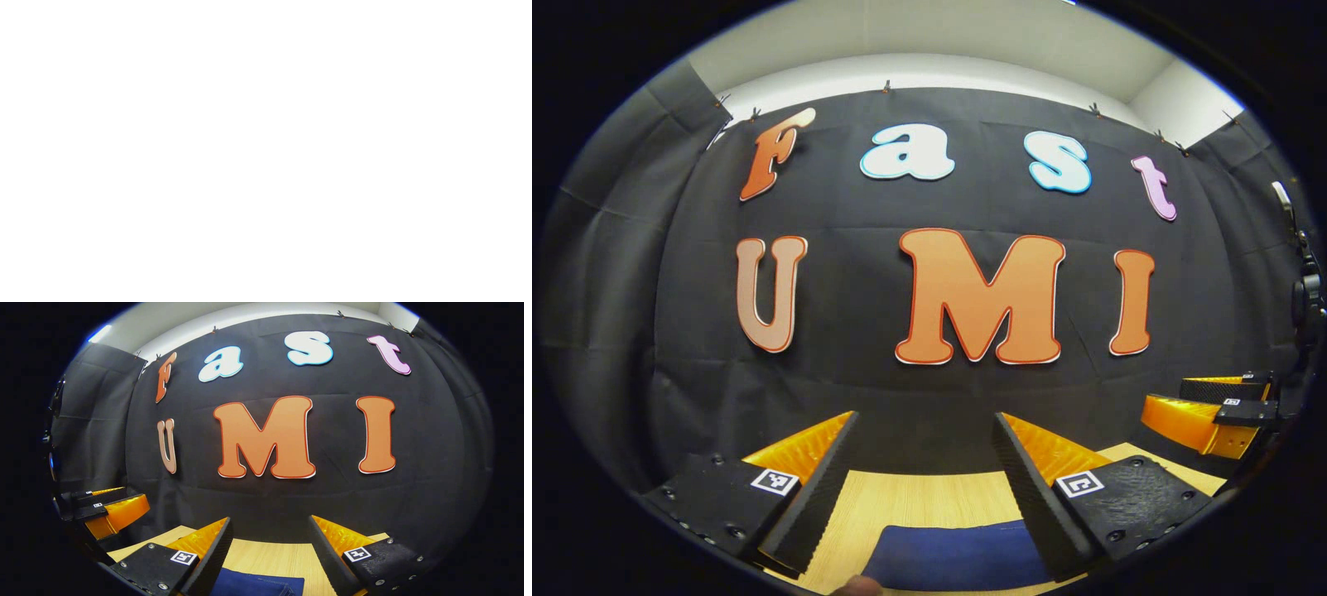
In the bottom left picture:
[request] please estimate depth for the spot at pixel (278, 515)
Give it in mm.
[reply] Around 537 millimeters.
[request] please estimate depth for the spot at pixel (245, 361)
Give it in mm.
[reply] Around 556 millimeters.
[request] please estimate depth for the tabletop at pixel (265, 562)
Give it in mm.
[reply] Around 436 millimeters.
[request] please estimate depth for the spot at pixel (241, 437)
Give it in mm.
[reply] Around 545 millimeters.
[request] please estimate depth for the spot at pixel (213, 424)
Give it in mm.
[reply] Around 585 millimeters.
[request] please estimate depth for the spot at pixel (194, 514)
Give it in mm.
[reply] Around 663 millimeters.
